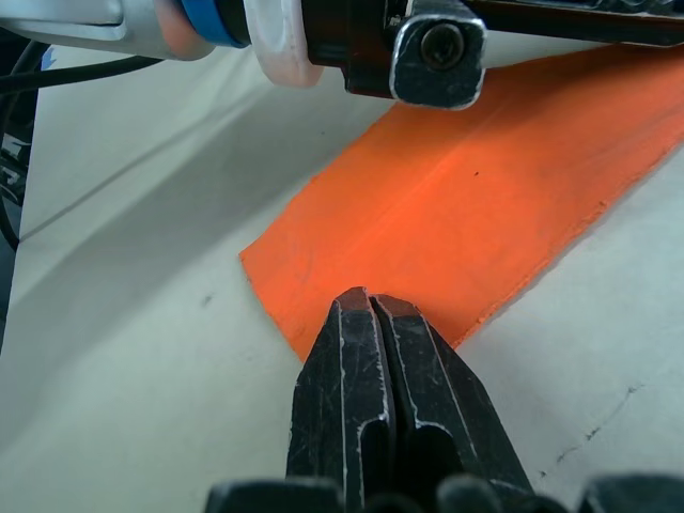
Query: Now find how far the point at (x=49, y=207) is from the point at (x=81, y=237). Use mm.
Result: Approximately 52 millimetres
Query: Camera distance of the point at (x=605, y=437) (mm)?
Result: Approximately 80 millimetres
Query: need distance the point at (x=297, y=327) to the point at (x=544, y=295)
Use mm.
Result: Approximately 65 millimetres
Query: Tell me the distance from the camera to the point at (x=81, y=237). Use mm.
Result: Approximately 205 millimetres
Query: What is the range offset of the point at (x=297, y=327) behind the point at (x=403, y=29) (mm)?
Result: Approximately 32 millimetres
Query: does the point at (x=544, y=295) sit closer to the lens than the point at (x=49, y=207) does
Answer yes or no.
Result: Yes
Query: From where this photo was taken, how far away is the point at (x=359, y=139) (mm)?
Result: Approximately 140 millimetres
